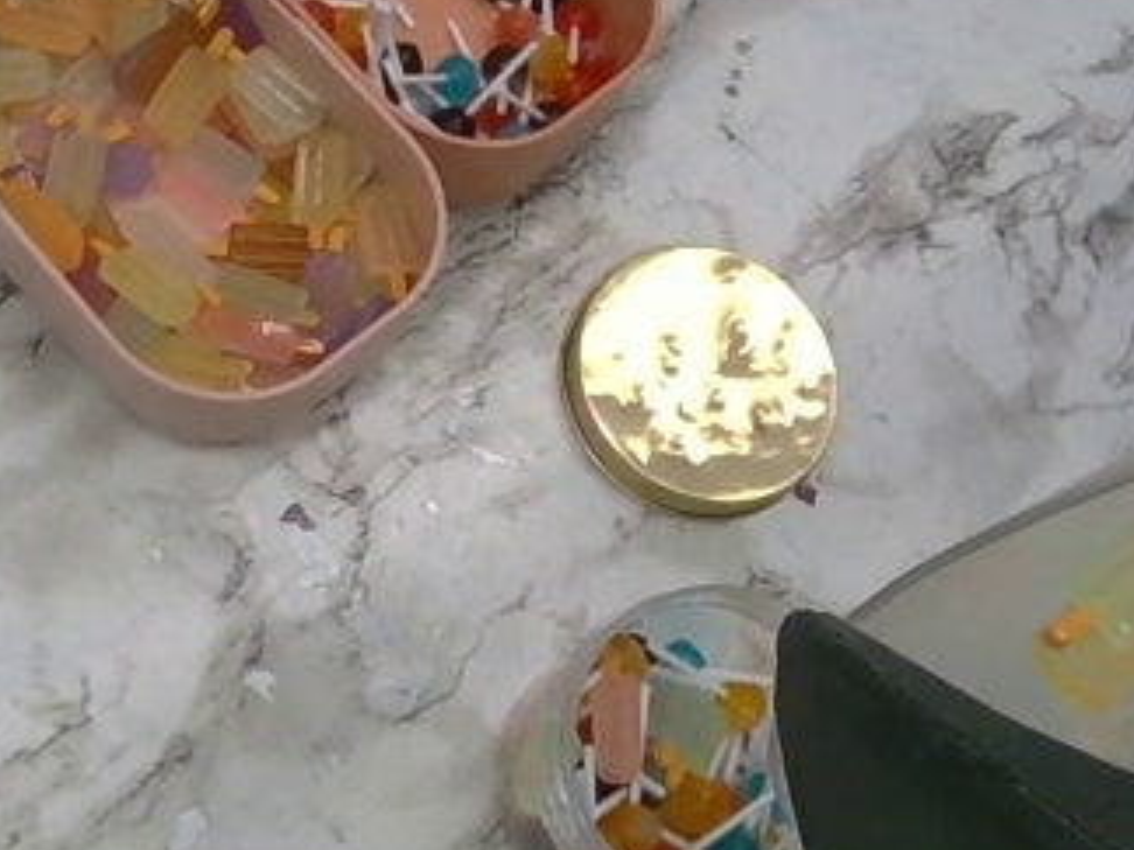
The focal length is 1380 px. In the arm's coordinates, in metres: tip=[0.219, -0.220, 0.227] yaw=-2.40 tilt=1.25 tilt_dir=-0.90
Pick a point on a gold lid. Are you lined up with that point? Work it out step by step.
Gold lid: at (701, 372)
Spot straight below the gripper: (227, 841)
Gap right in the picture ≈ 0.130 m
Gap up in the picture ≈ 0.135 m
Picture right, in the arm's axes = (cos(yaw), sin(yaw)) = (cos(-2.40), sin(-2.40)) = (-0.737, -0.675)
Picture up, in the arm's axes = (-sin(yaw), cos(yaw)) = (0.675, -0.737)
Move = gap right × picture right + gap up × picture up = 0.130 × (-0.737, -0.675) + 0.135 × (0.675, -0.737) = (-0.005, -0.187) m
Target = tip + move = (0.219, -0.220) + (-0.005, -0.187) = (0.214, -0.407) m
Length of the move = √((-0.005)² + (-0.187)²) = 0.187 m
Lined up (within 0.02 m)? 0.187 ≥ 0.02, so no
